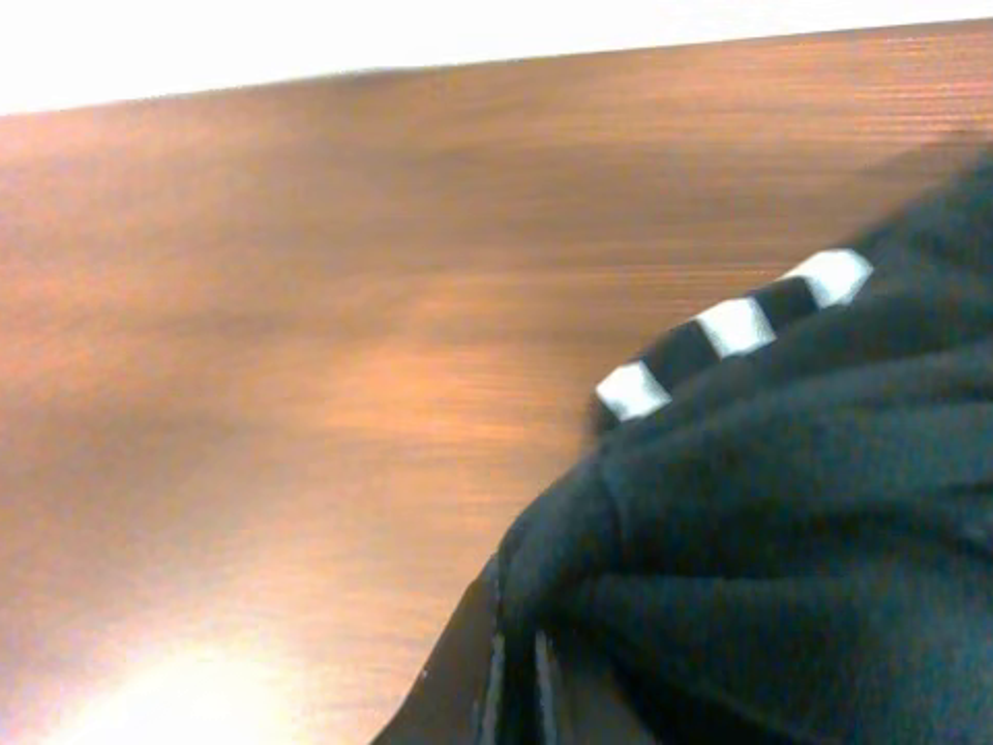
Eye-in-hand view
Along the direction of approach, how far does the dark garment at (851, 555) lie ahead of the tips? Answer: Approx. 0.085 meters.
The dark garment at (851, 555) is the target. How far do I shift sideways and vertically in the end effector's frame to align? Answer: Go 0.098 meters to the right and 0.060 meters down.
